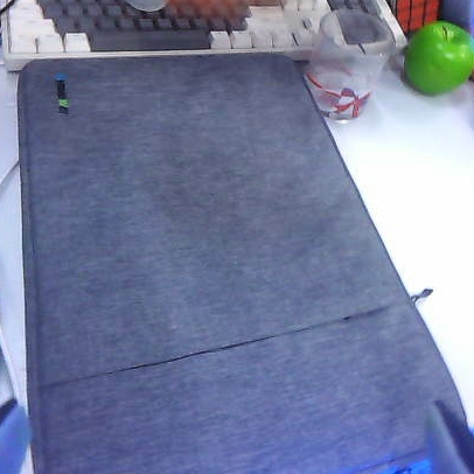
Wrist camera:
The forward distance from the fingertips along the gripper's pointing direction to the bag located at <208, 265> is 26.2 centimetres.
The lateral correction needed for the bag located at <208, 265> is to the left.
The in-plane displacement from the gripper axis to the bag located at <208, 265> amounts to 4.4 centimetres left and 16.3 centimetres down.
